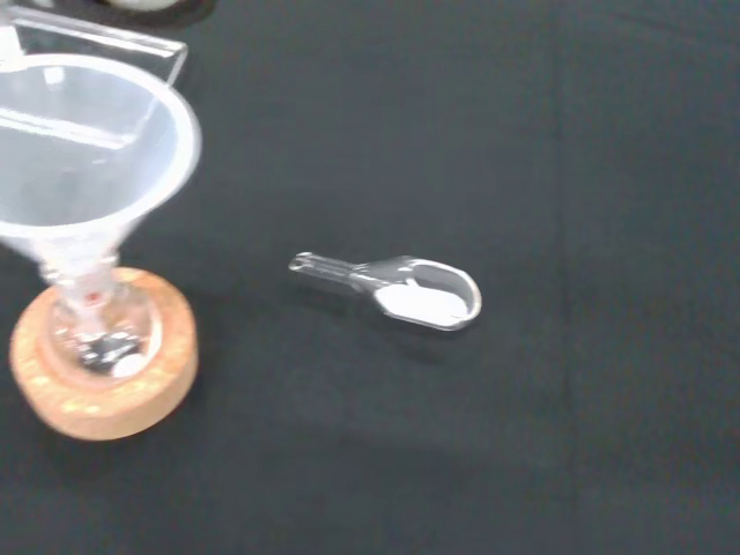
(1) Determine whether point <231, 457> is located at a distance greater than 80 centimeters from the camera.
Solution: no
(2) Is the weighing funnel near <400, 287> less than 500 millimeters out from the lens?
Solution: yes
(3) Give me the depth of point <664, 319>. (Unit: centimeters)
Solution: roughly 42.4 centimeters
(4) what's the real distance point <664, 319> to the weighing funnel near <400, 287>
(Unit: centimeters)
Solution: roughly 16.2 centimeters
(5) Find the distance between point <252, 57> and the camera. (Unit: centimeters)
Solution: roughly 49.0 centimeters
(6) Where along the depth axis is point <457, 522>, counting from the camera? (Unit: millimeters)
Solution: roughly 337 millimeters
